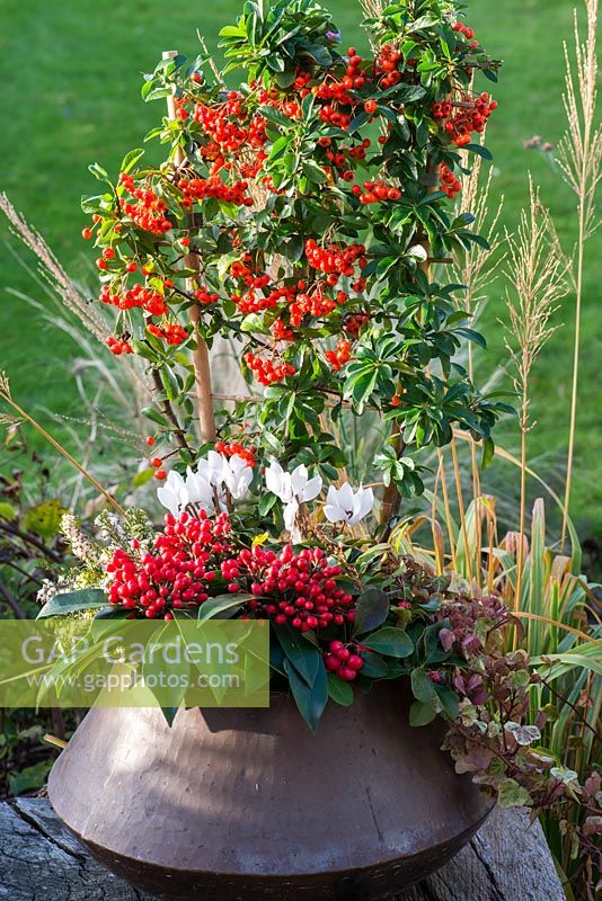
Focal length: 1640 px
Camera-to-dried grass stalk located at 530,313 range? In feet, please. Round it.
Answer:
About 6 feet
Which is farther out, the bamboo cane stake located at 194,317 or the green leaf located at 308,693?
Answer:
The bamboo cane stake
